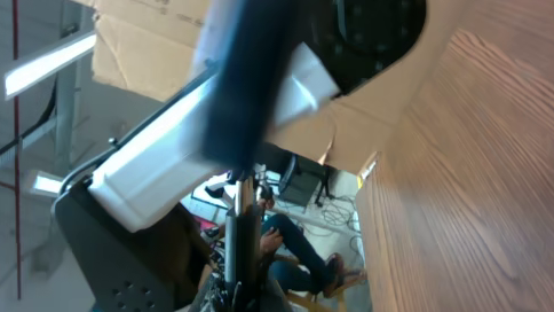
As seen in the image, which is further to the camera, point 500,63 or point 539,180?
point 500,63

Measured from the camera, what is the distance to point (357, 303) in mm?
2391

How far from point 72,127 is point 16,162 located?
648 millimetres

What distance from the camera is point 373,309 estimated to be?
61.2 cm

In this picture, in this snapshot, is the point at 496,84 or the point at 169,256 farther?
the point at 496,84

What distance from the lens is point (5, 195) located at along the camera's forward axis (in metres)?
3.67

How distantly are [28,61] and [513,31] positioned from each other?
3.10 meters

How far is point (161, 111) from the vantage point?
0.883 ft

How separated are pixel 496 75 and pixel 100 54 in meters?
0.74

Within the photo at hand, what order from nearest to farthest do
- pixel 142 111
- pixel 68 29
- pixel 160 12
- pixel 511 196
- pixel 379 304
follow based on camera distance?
pixel 511 196
pixel 379 304
pixel 160 12
pixel 68 29
pixel 142 111

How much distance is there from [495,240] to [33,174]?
451.9cm

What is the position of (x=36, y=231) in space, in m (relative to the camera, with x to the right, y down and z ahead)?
(-2.903, 0.905, 4.260)

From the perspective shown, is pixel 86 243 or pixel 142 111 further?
pixel 142 111

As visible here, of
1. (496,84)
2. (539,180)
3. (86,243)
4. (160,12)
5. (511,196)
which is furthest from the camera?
(160,12)

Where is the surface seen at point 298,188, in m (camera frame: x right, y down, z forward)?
(0.218, 0.350, 4.017)

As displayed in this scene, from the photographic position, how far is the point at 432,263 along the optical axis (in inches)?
20.29

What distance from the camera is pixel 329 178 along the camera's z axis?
12.917ft

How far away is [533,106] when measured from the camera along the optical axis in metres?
0.45

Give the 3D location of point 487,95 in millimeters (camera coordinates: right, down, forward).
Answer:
(293, -84, 537)

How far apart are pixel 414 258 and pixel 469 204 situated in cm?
12.1

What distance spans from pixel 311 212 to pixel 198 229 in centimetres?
351.4

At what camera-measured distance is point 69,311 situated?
14.369 ft

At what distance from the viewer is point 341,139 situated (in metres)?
0.83
